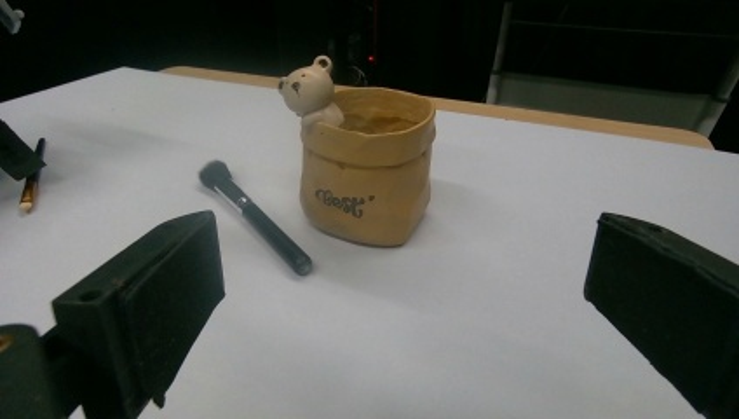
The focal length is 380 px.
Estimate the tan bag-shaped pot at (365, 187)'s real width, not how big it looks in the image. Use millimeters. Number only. 73
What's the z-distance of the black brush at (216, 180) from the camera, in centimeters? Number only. 28.6
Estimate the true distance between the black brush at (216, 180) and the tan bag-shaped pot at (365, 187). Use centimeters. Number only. 13.8
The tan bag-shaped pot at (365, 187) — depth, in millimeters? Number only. 208
